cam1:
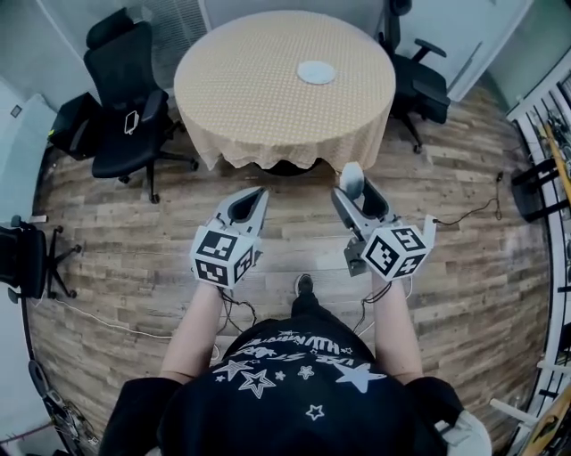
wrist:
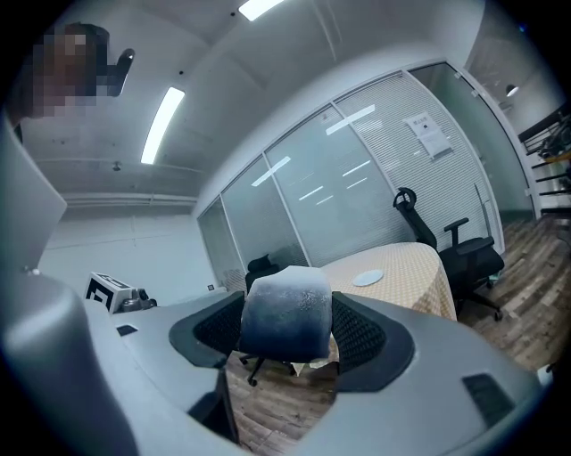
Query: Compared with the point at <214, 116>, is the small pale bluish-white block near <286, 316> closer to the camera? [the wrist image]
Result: Yep.
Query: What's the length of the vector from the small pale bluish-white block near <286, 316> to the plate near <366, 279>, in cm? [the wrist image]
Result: 65 centimetres.
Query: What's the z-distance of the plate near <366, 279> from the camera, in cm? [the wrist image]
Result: 57 centimetres.
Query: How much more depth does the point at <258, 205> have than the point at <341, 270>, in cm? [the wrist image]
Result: 91 centimetres.
